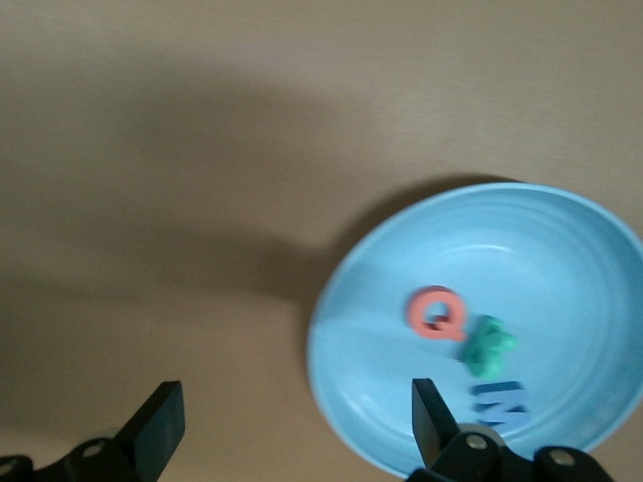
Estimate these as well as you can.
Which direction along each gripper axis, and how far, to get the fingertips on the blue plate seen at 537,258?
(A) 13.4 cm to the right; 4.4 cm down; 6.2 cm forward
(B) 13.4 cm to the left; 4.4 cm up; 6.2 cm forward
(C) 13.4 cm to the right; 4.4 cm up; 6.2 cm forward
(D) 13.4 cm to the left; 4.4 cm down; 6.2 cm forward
(C)
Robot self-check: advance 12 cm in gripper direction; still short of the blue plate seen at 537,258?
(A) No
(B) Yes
(A)
